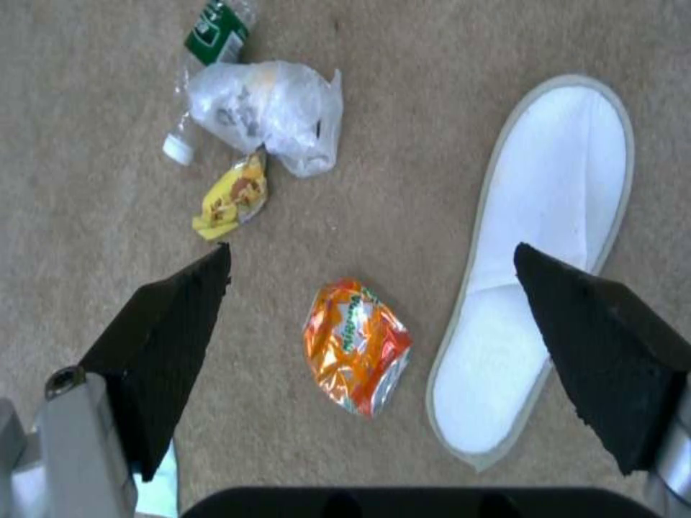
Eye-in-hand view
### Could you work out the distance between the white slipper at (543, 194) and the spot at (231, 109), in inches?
About 12.0 inches.

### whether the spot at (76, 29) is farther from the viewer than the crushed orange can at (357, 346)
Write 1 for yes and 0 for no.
1

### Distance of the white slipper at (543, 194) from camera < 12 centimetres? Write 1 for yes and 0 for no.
0

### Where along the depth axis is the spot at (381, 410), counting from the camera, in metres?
About 0.361 metres.

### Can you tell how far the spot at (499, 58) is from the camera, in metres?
About 0.335 metres.

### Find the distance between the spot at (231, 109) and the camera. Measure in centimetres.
About 35.4 centimetres.

